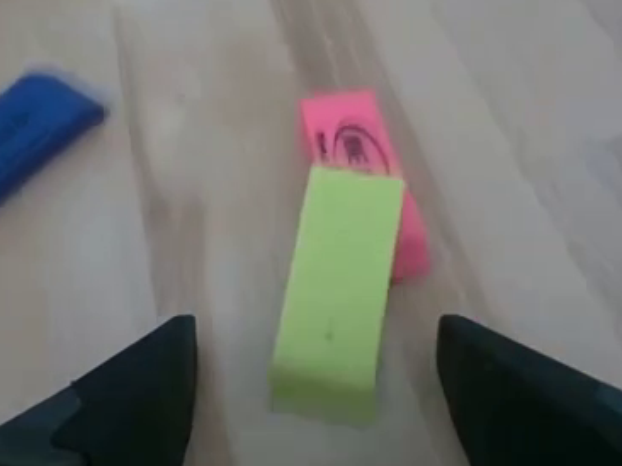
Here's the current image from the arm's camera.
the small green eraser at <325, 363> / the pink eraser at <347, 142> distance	2.1 inches
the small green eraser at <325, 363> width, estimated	0.8 inches
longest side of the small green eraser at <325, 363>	1.9 inches
